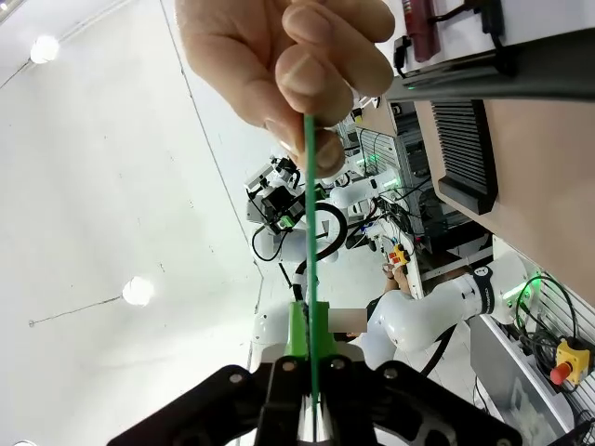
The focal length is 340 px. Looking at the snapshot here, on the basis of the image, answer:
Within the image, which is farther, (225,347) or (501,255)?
(225,347)

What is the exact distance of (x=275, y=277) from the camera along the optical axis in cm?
568.7

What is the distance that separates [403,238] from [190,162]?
144.43 inches

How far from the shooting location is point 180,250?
5.239 meters

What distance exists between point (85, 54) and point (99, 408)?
4.929 metres

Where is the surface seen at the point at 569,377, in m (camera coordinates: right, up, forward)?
(0.573, -0.313, 0.486)

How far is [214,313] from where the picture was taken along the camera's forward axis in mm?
4996

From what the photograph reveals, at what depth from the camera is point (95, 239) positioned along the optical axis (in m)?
4.867

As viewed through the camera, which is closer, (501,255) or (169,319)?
(501,255)

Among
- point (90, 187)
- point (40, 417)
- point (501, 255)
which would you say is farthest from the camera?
point (90, 187)

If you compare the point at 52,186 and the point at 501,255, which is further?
the point at 52,186

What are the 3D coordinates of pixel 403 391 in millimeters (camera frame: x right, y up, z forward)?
(33, -51, 93)

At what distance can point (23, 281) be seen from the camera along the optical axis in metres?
3.335

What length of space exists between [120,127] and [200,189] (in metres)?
1.566

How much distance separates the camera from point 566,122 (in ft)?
0.963

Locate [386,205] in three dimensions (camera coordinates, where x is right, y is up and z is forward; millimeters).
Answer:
(624, 170, 2317)

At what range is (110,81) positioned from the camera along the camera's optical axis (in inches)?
156.81

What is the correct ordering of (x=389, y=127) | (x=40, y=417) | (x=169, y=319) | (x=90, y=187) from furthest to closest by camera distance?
(x=169, y=319) > (x=90, y=187) > (x=40, y=417) > (x=389, y=127)

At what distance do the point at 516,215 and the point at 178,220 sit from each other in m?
5.085

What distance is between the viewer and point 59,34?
328.7cm

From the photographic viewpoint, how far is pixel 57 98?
12.653ft

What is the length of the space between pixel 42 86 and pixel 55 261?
8.910 ft

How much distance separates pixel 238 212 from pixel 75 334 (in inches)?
126.02
